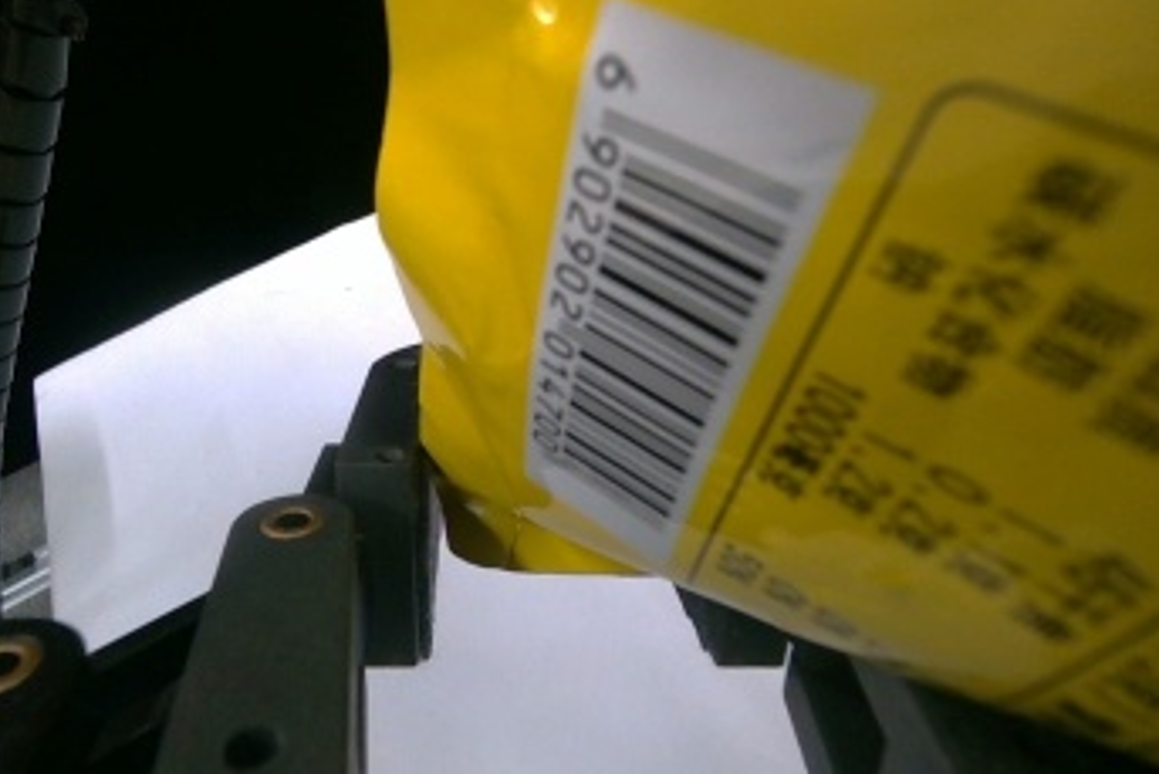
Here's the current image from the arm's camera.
Operator: 1.6 inches wide hole, the barcode label located at (718, 130) pass or not
A: Yes
B: No
Robot: A
Operator: Report the depth value at the barcode label located at (718, 130).
A: 1 inch
B: 2 inches
Robot: B
